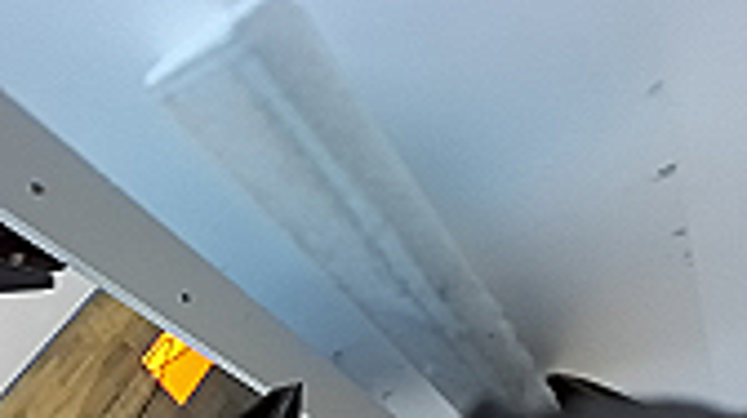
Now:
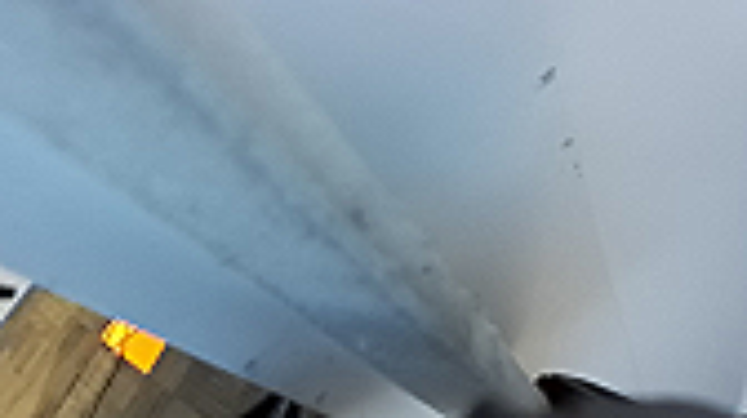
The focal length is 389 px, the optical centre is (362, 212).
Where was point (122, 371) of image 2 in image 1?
[157, 398]
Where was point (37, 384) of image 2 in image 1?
[78, 399]
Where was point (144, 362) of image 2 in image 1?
[180, 392]
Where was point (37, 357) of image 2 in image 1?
[82, 372]
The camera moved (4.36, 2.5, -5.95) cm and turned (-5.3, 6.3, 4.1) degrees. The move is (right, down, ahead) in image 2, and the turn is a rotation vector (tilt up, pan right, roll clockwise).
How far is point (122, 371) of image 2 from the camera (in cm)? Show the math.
In image 1: (157, 398)
Lens distortion: small
Corrected for the turn = (157, 398) rotated by (5.3, -6.3, -4.1) degrees = (122, 382)
Disparity in y = 382 - 371 = 11 px
Pixels from centre = 382 - 212 = 170 px
Depth = (focal length · move down - pixels from centre · move ahead) / disparity = (389 · 2.5 - 170 · (-5.95)) / 11 = (972.5 - (-1011.5)) / 11 = 1984 / 11 = 180.4 cm
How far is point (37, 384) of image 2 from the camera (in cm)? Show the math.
In image 1: (78, 399)
Lens distortion: small
Corrected for the turn = (78, 399) rotated by (5.3, -6.3, -4.1) degrees = (35, 393)
Disparity in y = 393 - 384 = 9 px, too small to triangulate
Depth by eye ≈ 213.6 cm
